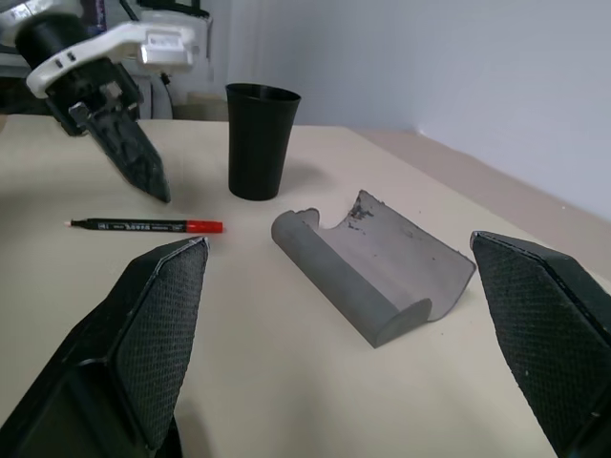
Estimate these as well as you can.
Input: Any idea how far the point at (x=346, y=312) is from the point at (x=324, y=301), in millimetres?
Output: approx. 28 millimetres
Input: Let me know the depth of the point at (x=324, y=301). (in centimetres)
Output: approx. 31.0 centimetres
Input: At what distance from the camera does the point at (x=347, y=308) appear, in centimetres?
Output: approx. 28.2 centimetres
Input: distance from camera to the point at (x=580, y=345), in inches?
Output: approx. 2.4 inches
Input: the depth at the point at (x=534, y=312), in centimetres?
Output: approx. 7.4 centimetres
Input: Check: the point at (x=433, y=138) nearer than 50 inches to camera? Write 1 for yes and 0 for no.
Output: 1
